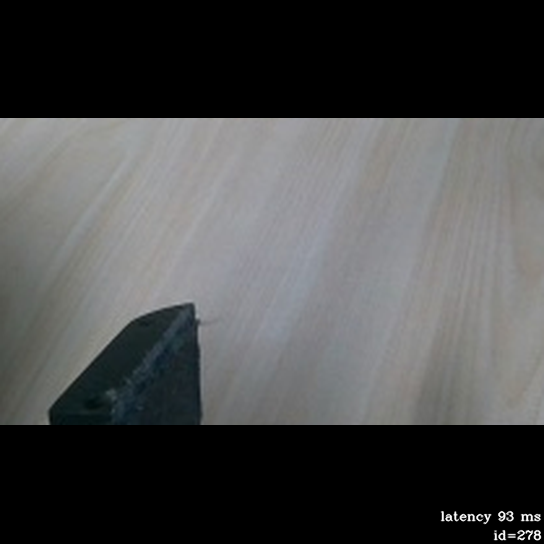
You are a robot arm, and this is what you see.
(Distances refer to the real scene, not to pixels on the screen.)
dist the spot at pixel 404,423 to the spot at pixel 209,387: 59 mm.
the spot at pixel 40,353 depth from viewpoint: 189 mm.
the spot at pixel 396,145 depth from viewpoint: 219 mm.
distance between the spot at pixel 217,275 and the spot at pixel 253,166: 51 mm.
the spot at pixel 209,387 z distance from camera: 173 mm.
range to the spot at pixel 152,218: 215 mm.
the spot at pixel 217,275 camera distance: 196 mm.
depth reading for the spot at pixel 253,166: 223 mm.
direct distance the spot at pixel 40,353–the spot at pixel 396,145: 147 mm.
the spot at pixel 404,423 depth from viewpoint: 156 mm.
